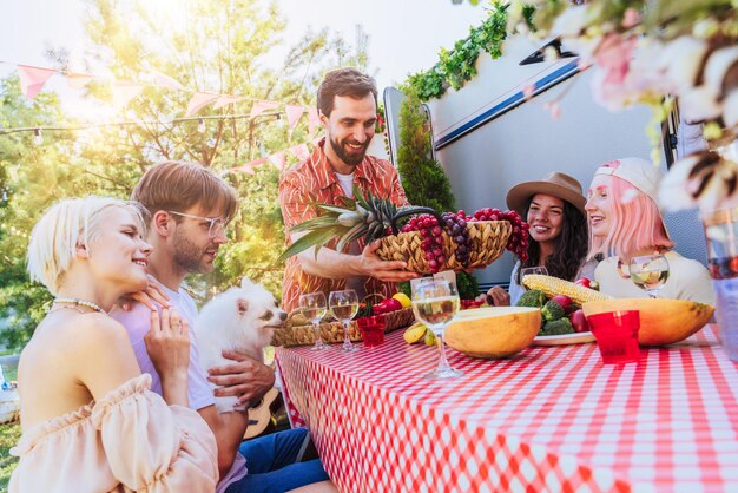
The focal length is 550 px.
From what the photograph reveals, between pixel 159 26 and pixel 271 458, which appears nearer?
pixel 271 458

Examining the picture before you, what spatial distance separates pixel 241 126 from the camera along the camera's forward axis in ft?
42.5

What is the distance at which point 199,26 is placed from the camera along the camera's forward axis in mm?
11961

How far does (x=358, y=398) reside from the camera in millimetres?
1387

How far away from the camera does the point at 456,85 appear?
5461 millimetres

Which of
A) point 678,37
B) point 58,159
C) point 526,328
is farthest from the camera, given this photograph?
point 58,159

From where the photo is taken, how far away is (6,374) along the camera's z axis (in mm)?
13227

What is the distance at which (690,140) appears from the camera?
2.56 meters

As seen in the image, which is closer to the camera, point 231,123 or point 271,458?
point 271,458

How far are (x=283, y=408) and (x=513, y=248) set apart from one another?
2001mm

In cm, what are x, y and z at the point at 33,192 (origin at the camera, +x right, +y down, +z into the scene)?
(-696, -111, 1151)

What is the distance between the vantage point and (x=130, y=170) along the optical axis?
1225 cm

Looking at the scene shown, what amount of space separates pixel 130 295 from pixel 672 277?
2.00m

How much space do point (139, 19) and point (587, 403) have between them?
13045 mm

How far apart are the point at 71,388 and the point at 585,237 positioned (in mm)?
2895

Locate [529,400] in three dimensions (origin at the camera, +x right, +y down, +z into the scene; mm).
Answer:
(276, 264, 952)

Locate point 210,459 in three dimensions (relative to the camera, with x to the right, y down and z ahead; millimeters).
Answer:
(-421, 564, 1471)

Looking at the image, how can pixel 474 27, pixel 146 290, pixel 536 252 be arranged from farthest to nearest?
pixel 474 27, pixel 536 252, pixel 146 290

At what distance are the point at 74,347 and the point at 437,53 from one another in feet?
16.2

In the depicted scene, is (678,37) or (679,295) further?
(679,295)

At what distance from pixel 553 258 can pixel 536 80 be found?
1658mm

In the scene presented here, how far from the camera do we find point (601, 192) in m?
2.68

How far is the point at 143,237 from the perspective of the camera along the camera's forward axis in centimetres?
183
